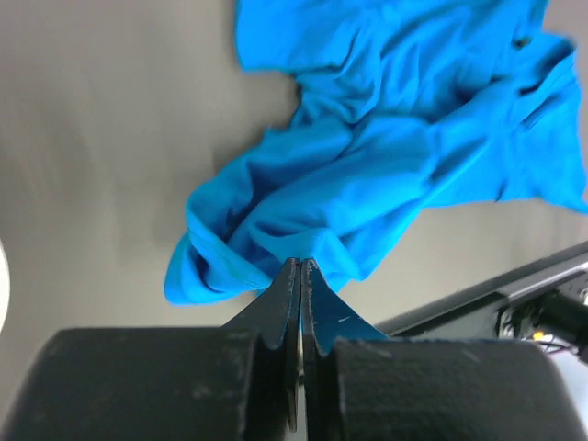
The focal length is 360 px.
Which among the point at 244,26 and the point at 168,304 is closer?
the point at 244,26

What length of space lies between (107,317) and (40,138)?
13.5 cm

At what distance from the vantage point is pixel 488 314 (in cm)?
48.1

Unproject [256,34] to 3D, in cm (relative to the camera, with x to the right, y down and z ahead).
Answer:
(-2.9, -12.9, 24.7)

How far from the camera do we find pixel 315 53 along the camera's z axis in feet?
0.839

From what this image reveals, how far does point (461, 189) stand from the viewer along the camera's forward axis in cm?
36.6

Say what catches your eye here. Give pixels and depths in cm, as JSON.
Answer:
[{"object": "blue t-shirt", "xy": [386, 137], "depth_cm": 28.5}]

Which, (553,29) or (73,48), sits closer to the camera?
(73,48)

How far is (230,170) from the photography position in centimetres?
25.4

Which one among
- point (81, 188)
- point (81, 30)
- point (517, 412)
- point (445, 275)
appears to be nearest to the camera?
point (517, 412)

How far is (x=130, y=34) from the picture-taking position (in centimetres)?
22.2

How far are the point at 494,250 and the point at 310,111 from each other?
31.5 cm

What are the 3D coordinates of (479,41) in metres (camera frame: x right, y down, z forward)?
(0.164, -0.163, 0.323)

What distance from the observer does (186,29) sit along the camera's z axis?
0.234 metres

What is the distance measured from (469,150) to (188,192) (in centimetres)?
23.8

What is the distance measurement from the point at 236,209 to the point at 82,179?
10.3 centimetres

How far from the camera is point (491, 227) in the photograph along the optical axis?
16.91 inches

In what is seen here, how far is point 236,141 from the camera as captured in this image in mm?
271
